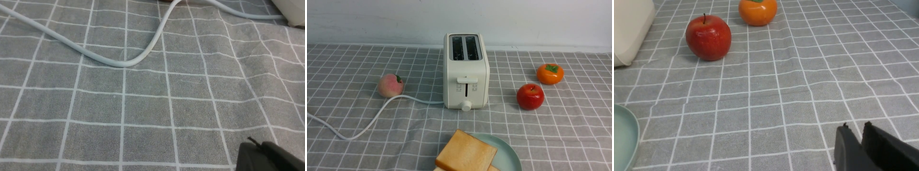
Relative to the camera, pixel <142, 21> sits at a depth of 0.375 m.
From the viewpoint of this photo, pixel <295, 24> is 0.413 m away.
Looking through the camera, pixel <202, 52> is about 0.347 m away.
As the crow flies, pixel <137, 150> to pixel <295, 24> is 0.329 m.
From the look of it, pixel <180, 29> is 0.375 m from the camera.
Looking through the camera, pixel <244, 80> is about 0.321 m away.
The distance from the camera to pixel <290, 14> is 0.413 m.
